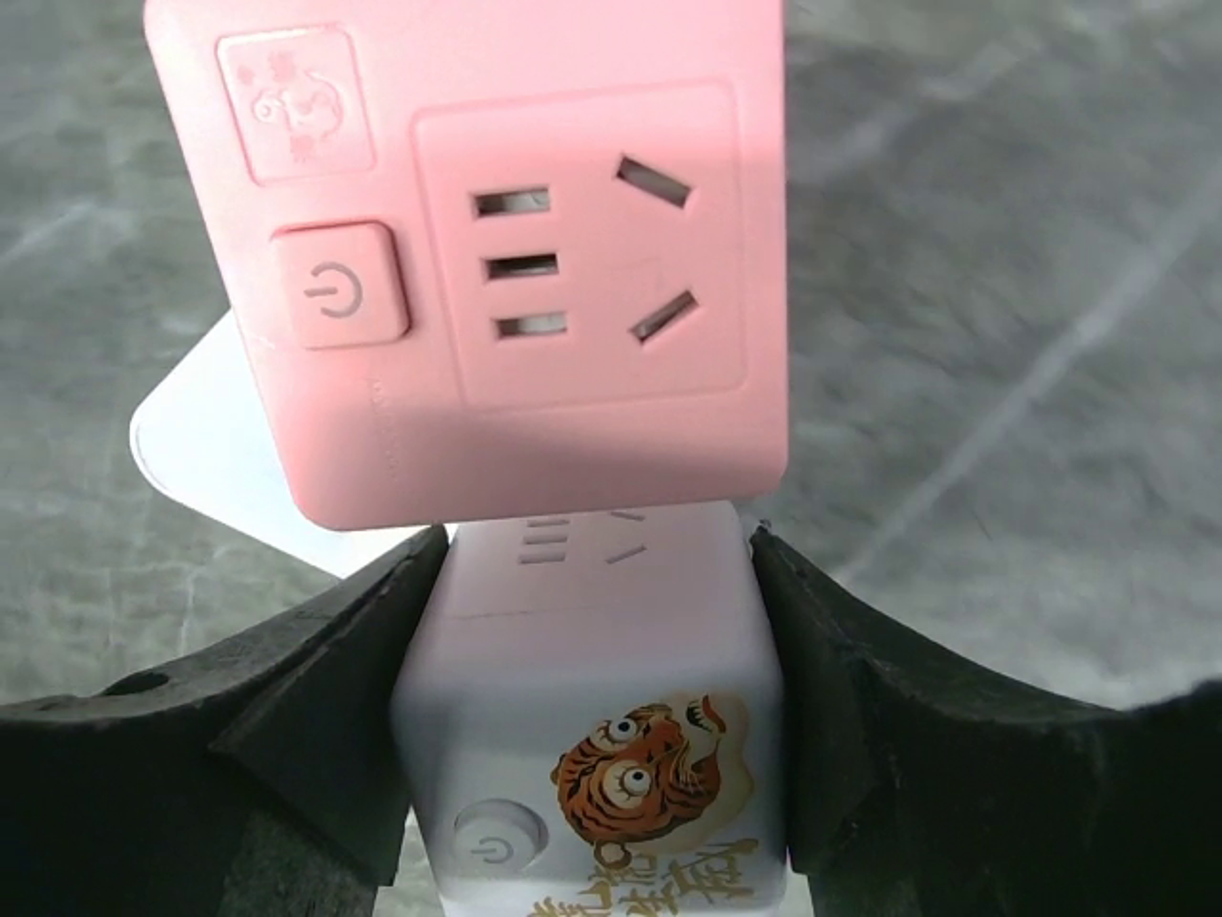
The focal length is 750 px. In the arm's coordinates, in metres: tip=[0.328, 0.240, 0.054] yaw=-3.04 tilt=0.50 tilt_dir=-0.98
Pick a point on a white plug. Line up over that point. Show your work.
White plug: at (587, 705)
Going straight down, the gripper lands at: (598, 547)
Offset right in the picture ≈ 0.015 m
Offset up in the picture ≈ 0.012 m (as if seen from straight overhead; perspective puts the point's pixel below the landing spot)
Picture right, in the arm's axes = (cos(yaw), sin(yaw)) = (cos(-3.04), sin(-3.04)) = (-0.995, -0.101)
Picture up, in the arm's axes = (-sin(yaw), cos(yaw)) = (0.101, -0.995)
Move = offset right × picture right + offset up × picture up = 0.015 × (-0.995, -0.101) + 0.012 × (0.101, -0.995) = (-0.014, -0.013) m
New position = tip + move = (0.328, 0.240) + (-0.014, -0.013) = (0.314, 0.227) m
Distance to move = √((-0.014)² + (-0.013)²) = 0.019 m
Lined up already (within 0.02 m)? 0.019 < 0.02, so yes
